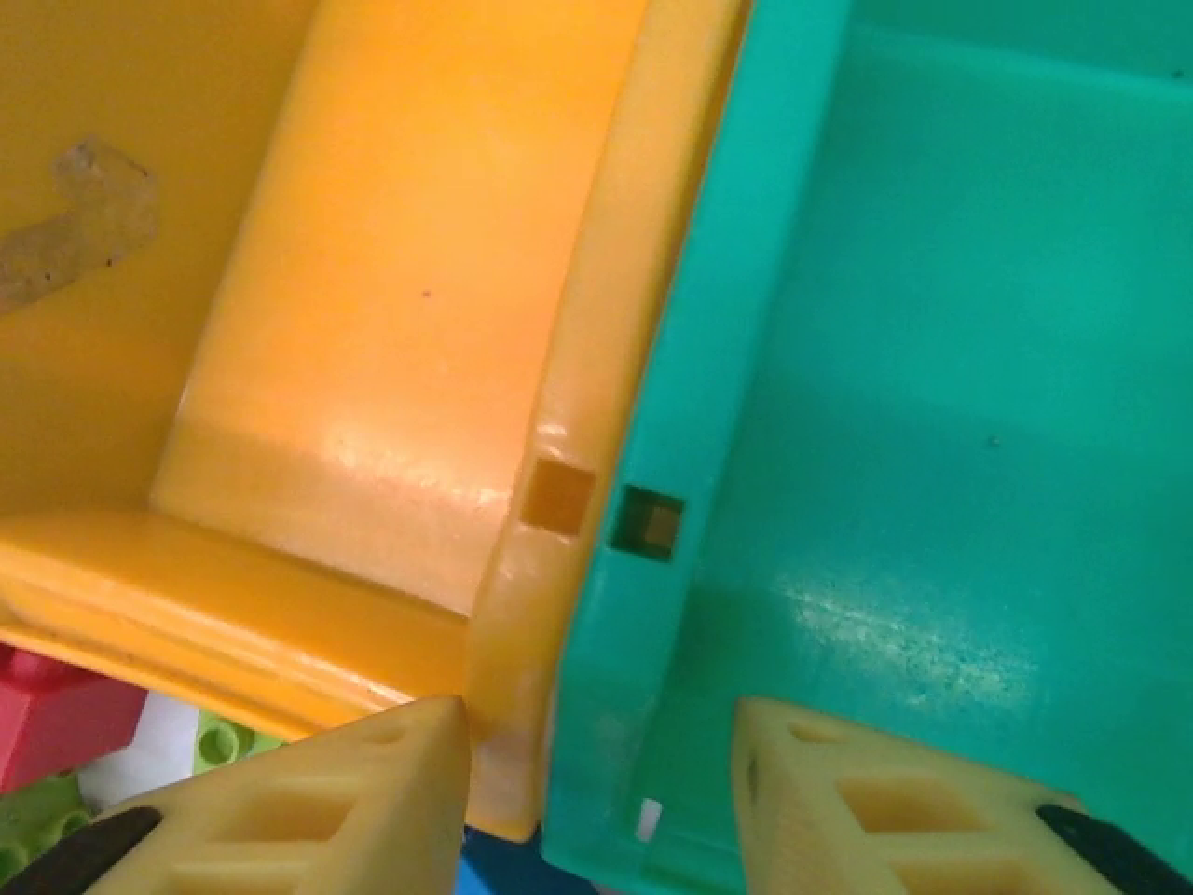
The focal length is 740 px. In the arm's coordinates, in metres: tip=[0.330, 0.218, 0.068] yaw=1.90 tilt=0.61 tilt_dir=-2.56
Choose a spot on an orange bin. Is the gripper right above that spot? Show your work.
Orange bin: pixel (317, 401)
Going straight down, the gripper lands at: (601, 732)
Offset right in the image ≈ -0.073 m
Offset up in the image ≈ 0.058 m
Image right, in the arm's axes = (cos(yaw), sin(yaw)) = (cos(1.90), sin(1.90)) = (-0.323, 0.946)
Image up, in the arm's axes = (-sin(yaw), cos(yaw)) = (-0.946, -0.323)
Move = offset right · image right + offset up · image up = -0.073 · (-0.323, 0.946) + 0.058 · (-0.946, -0.323) = (-0.031, -0.088) m
New position = tip + move = (0.330, 0.218) + (-0.031, -0.088) = (0.299, 0.130) m
Distance to move = √((-0.031)² + (-0.088)²) = 0.093 m
Lined up (within 0.02 m)? 0.093 ≥ 0.02, so no
